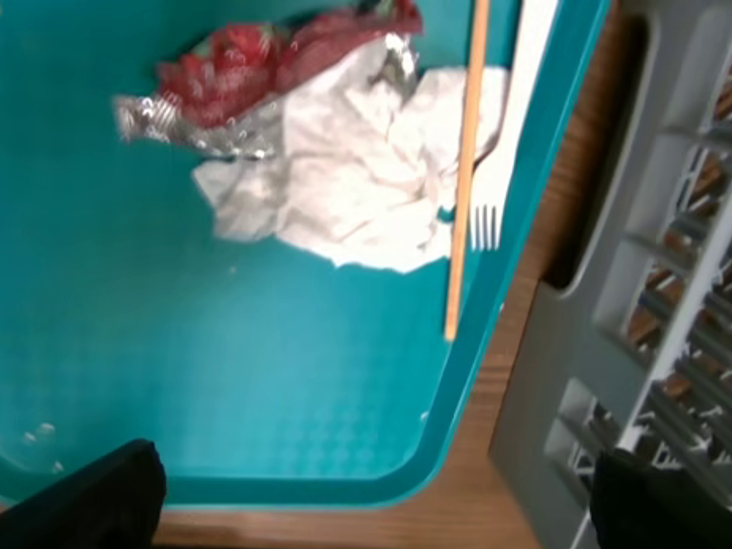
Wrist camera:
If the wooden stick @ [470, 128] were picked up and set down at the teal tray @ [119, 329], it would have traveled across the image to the left.
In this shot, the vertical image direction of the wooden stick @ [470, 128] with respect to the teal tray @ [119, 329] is up.
